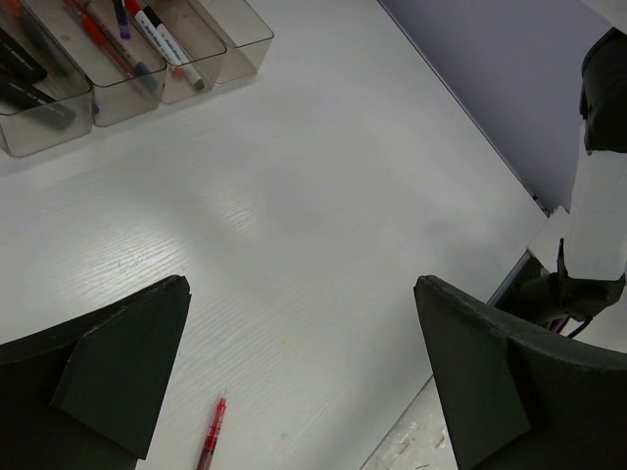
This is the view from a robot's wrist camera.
1. Quick one: is the red pen near column 220, row 408 leftward of the tool tip?
Yes
2. Report the distance the red pen near column 220, row 408 lies ahead of the fingertips along the gripper's heading. [cm]
1.4 centimeters
